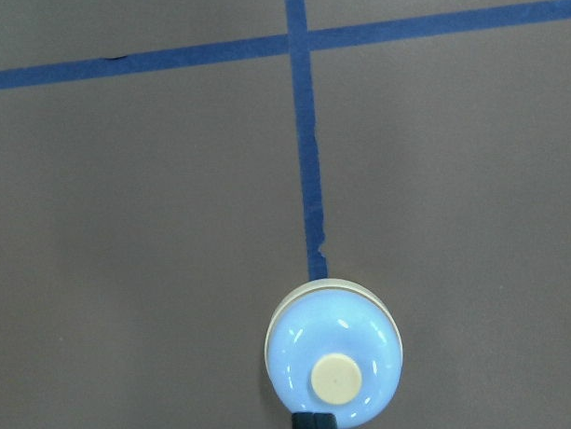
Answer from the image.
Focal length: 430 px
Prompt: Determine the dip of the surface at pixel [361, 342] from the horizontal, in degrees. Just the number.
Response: 31

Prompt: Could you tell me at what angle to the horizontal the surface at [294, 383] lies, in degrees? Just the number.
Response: 26

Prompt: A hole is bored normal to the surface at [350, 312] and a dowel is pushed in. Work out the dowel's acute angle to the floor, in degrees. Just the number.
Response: 43

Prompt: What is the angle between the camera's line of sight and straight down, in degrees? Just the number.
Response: 5

